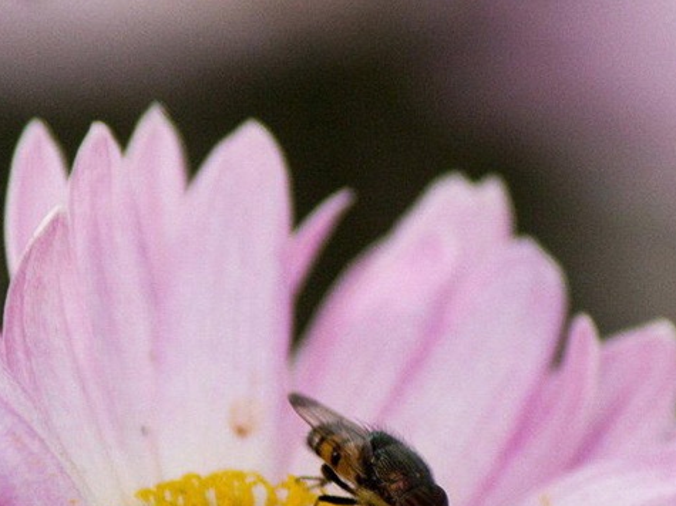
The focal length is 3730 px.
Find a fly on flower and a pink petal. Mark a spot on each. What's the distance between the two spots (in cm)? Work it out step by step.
Fly on flower: pixel (375, 486), depth ≈ 15.0 cm
Pink petal: pixel (225, 313), depth ≈ 15.1 cm
Offset in the image plane ≈ 0.9 cm
Depth offset = 15.1 − 15.0 = 0.1 cm
Distance = √(offset in the image plane² + depth offset²) = √(0.9² + 0.1²) = 0.9 cm
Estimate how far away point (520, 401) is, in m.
0.152
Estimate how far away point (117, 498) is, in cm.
14.8
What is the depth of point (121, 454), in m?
0.149
